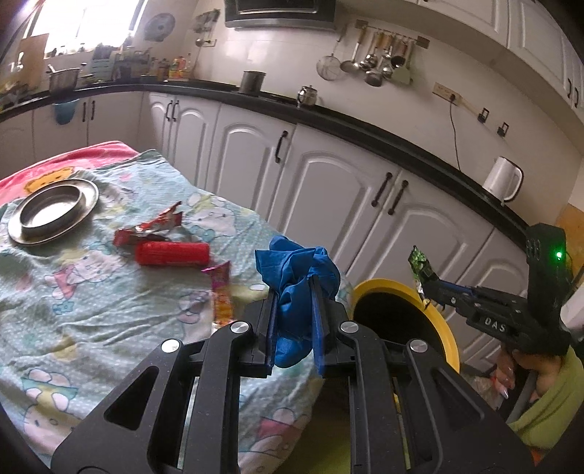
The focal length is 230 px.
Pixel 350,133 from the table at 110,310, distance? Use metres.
0.746 metres
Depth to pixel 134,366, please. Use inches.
5.3 inches
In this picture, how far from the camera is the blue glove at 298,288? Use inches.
4.0 inches
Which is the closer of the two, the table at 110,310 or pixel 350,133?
the table at 110,310
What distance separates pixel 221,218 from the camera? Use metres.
0.356 metres
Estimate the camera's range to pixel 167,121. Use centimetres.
107.4 centimetres
